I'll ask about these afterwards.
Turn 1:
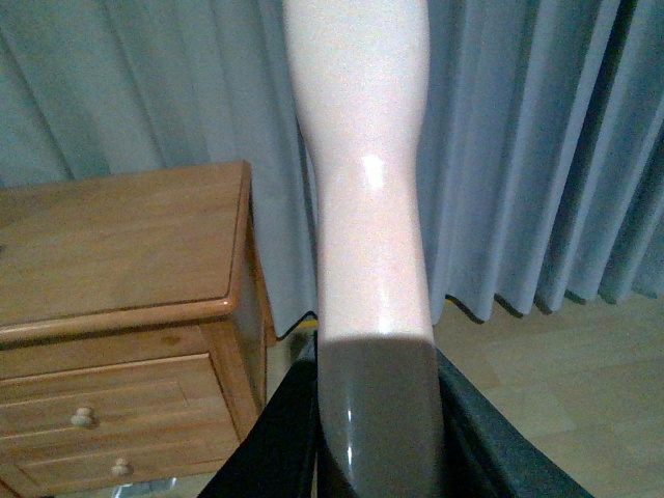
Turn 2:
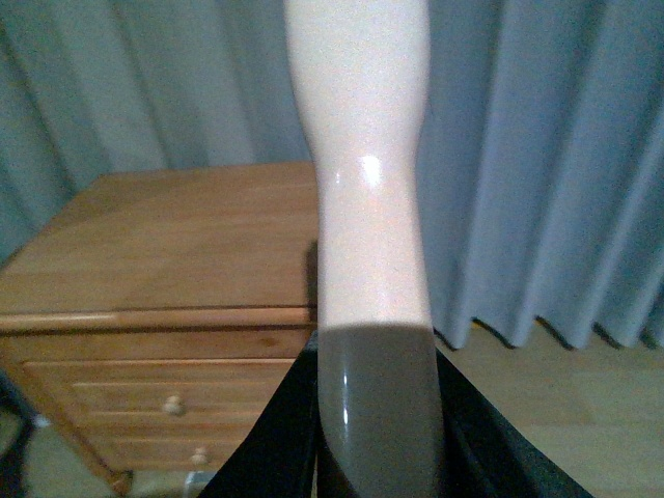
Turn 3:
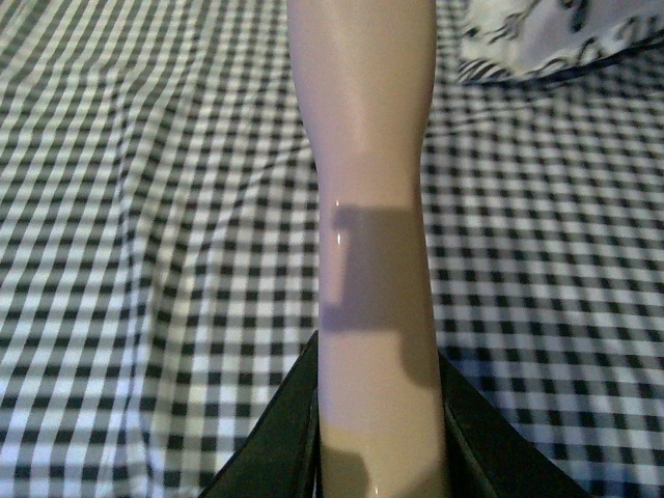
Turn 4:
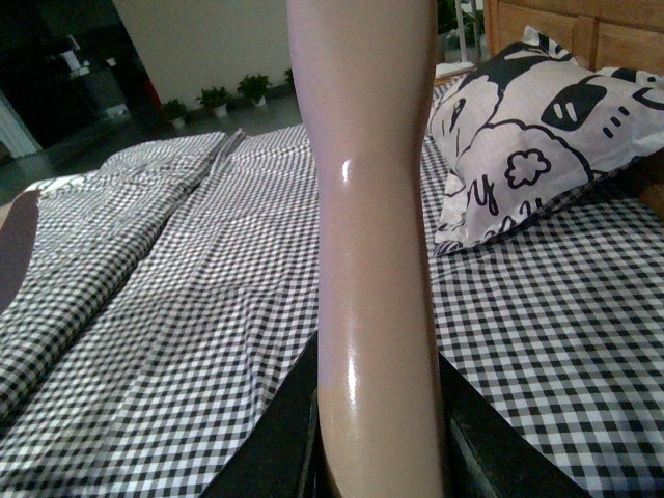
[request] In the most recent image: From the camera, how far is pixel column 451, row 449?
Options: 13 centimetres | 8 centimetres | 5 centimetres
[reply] 8 centimetres
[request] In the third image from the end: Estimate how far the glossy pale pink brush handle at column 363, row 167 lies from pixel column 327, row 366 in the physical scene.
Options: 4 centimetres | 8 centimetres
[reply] 4 centimetres
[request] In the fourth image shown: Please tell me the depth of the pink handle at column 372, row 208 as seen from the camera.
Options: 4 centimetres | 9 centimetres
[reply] 9 centimetres
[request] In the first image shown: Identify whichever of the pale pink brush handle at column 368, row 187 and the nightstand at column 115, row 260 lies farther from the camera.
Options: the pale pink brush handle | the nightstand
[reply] the nightstand
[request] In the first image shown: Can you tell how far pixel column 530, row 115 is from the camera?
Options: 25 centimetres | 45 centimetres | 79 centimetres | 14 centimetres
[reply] 79 centimetres
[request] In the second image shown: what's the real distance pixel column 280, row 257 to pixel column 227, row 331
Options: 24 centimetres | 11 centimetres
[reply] 11 centimetres
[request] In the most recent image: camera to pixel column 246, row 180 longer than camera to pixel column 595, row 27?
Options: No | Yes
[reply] Yes
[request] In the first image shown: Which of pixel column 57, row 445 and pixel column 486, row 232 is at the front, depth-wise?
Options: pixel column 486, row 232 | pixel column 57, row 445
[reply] pixel column 57, row 445
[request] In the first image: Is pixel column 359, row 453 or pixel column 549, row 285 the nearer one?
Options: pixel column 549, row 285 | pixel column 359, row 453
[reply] pixel column 359, row 453
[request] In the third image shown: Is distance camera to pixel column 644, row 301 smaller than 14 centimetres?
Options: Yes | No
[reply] No
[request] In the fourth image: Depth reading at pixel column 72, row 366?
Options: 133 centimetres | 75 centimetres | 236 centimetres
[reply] 75 centimetres
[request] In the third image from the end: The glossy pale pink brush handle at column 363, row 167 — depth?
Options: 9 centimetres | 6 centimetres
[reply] 9 centimetres
